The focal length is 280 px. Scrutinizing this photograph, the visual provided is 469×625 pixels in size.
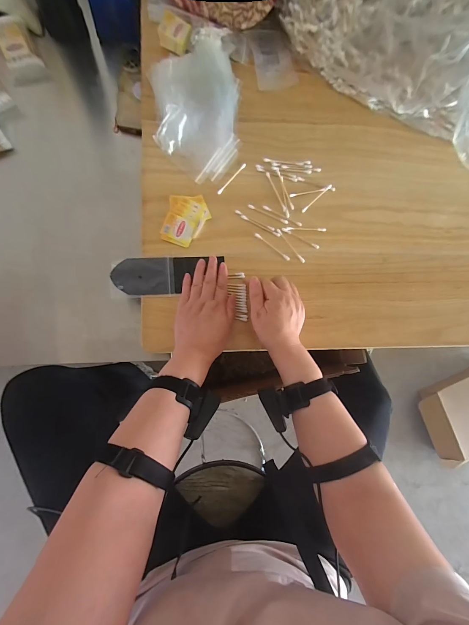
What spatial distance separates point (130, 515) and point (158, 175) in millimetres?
485

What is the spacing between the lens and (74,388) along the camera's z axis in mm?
482

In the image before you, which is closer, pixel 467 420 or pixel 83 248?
pixel 83 248

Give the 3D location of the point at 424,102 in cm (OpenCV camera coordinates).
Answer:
(33.4, -35.6, 52.8)

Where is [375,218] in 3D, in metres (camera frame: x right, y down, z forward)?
(0.267, -0.166, 0.539)

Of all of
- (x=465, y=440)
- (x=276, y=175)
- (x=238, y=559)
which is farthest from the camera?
(x=465, y=440)

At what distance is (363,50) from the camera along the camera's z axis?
545 millimetres

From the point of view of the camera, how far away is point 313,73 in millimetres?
562

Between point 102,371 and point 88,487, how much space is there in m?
0.29

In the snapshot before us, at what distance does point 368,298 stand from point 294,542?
42.2cm

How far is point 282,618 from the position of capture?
194mm

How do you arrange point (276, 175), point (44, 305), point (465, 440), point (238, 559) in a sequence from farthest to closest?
1. point (465, 440)
2. point (276, 175)
3. point (44, 305)
4. point (238, 559)

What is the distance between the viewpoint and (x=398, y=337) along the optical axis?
0.49 meters

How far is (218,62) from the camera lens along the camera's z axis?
0.52 metres

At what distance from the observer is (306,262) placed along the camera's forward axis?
0.50 meters

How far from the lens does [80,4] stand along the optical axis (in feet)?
1.85

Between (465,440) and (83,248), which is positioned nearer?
(83,248)

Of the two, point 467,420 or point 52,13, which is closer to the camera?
point 52,13

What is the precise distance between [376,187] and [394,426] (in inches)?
33.03

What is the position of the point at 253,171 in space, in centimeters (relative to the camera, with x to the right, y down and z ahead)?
(3.5, -23.4, 51.8)

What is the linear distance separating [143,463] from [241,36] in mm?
687

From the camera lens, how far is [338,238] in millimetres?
519

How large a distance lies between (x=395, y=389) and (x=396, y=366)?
0.297 feet
